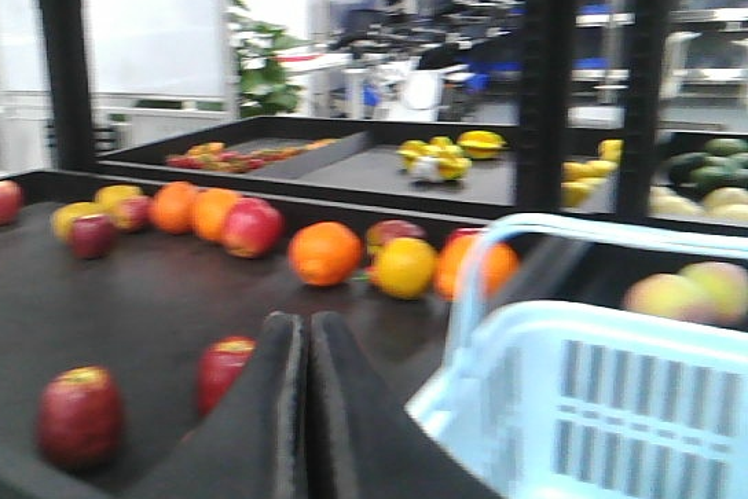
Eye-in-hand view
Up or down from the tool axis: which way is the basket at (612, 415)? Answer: Down.
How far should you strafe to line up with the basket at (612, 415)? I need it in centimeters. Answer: 22.2 centimeters right.
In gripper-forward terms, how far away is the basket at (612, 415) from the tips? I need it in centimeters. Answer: Roughly 29.3 centimeters.
